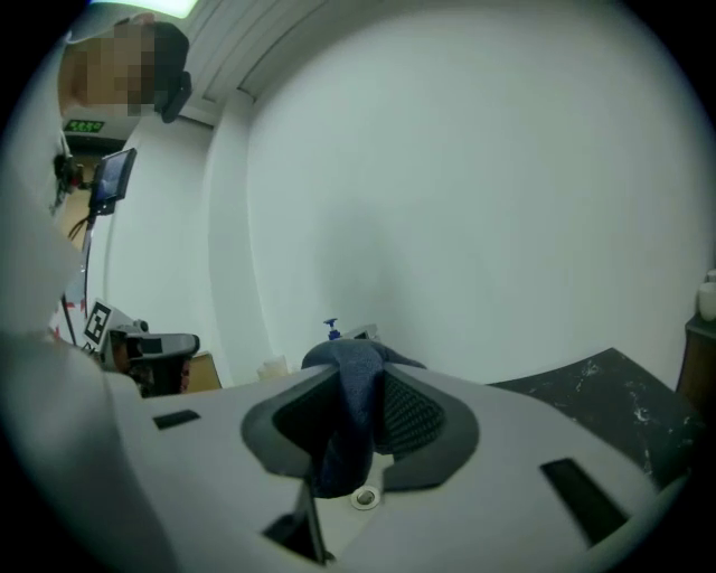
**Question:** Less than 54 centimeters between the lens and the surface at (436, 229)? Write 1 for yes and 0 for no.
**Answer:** 1

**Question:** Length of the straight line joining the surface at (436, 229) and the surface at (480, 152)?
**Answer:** About 20.6 centimeters

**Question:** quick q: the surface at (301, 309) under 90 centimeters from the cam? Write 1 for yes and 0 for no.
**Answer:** 1

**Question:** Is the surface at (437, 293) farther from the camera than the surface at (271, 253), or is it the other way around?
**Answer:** The surface at (271, 253)

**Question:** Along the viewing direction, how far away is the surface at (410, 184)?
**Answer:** About 35.3 centimeters

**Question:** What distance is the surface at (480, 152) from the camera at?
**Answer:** About 26.2 centimeters

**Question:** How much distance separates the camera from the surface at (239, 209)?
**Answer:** About 72.5 centimeters

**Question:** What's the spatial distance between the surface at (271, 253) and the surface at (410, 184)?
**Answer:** About 57.1 centimeters

